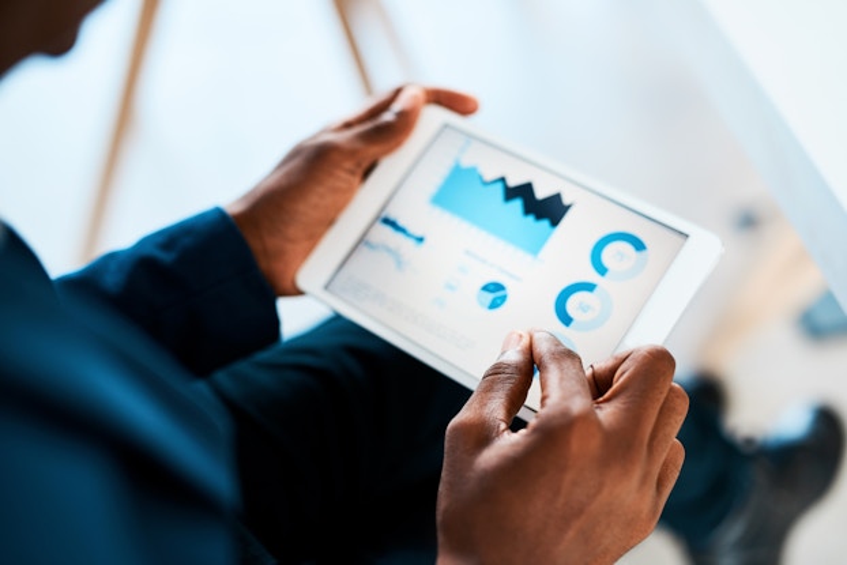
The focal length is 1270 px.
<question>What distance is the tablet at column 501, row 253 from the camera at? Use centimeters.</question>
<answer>Its depth is about 61.5 centimeters.</answer>
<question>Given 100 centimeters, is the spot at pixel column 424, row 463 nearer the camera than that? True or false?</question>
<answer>True</answer>
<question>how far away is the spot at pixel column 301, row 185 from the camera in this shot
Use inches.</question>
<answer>Depth: 25.9 inches.</answer>
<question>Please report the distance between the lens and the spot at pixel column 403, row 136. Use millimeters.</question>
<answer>Roughly 654 millimeters from the viewpoint.</answer>
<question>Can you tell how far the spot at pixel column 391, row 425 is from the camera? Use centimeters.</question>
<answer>It's 62.4 centimeters away.</answer>
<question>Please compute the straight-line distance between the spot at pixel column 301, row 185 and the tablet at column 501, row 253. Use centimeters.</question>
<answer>My estimate is 11.6 centimeters.</answer>
